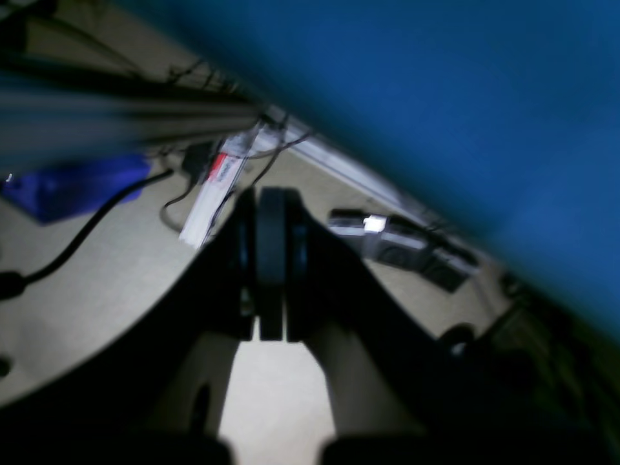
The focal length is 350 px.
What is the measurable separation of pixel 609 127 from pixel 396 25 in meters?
0.079

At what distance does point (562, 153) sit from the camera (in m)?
0.131

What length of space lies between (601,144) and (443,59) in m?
0.061

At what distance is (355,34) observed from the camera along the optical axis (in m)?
0.127

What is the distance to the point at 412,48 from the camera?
0.126 metres

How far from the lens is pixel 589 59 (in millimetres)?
122

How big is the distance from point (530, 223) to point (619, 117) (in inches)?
1.69

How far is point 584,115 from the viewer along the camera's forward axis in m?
0.127

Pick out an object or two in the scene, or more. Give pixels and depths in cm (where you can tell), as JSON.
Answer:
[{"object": "white strip", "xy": [213, 194]}, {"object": "black cable", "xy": [77, 239]}, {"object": "table", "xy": [478, 97], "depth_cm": 12.9}]

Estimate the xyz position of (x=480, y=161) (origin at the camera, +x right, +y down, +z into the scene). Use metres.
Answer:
(0.062, -0.026, 0.136)

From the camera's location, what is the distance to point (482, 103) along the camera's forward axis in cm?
12.9

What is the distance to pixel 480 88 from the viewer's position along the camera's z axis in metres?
0.128

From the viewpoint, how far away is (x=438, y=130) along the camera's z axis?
134mm

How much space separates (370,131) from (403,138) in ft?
0.043

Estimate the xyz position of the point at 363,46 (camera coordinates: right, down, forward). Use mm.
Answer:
(19, -66, 128)
